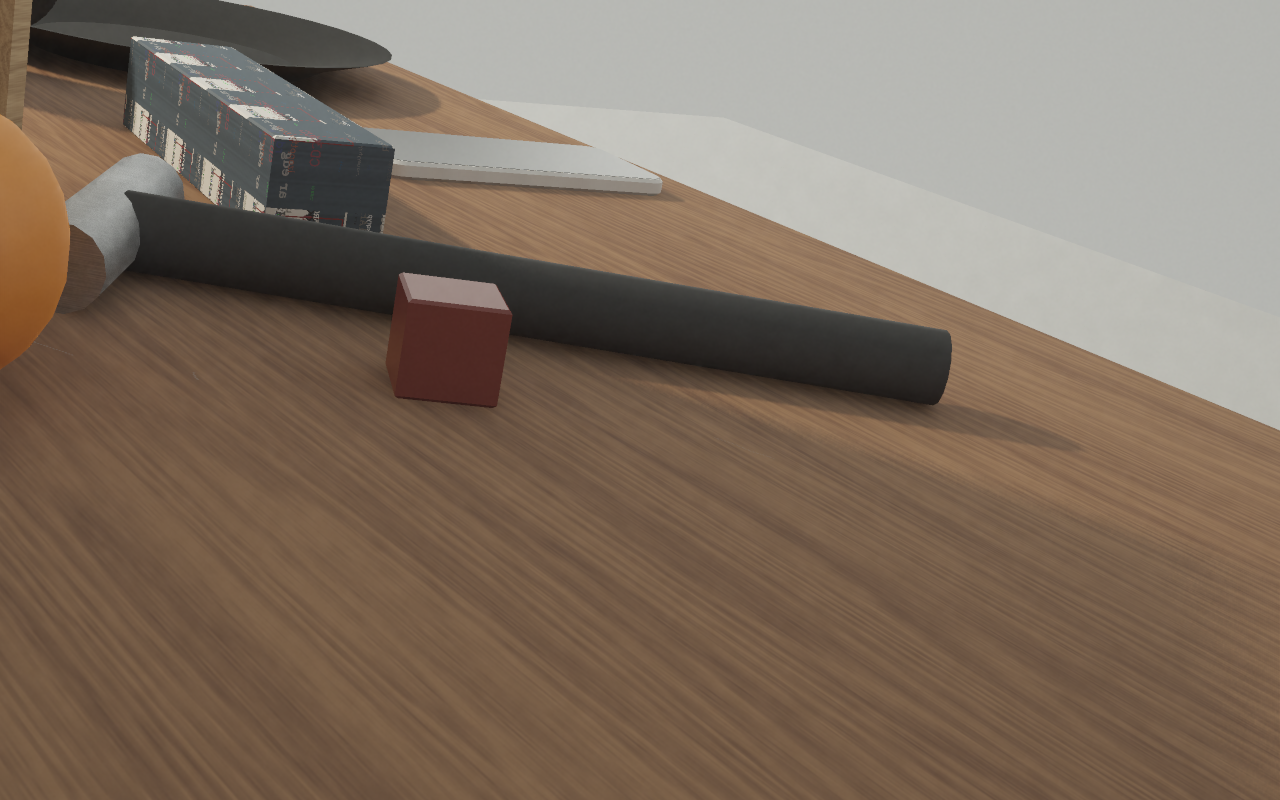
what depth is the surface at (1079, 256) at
5.449 m

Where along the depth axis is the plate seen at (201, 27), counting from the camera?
1.043 m

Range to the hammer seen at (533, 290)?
0.552 m

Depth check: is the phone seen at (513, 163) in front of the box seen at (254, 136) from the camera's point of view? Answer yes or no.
No

